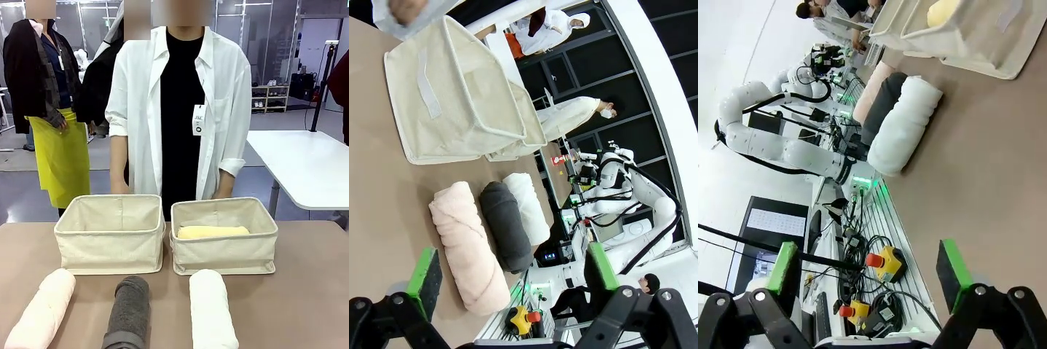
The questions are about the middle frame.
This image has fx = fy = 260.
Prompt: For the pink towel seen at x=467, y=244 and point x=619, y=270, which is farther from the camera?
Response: Point x=619, y=270, by depth.

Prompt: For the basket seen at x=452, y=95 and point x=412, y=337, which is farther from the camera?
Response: The basket seen at x=452, y=95, by depth.

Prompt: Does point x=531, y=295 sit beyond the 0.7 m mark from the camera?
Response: Yep.

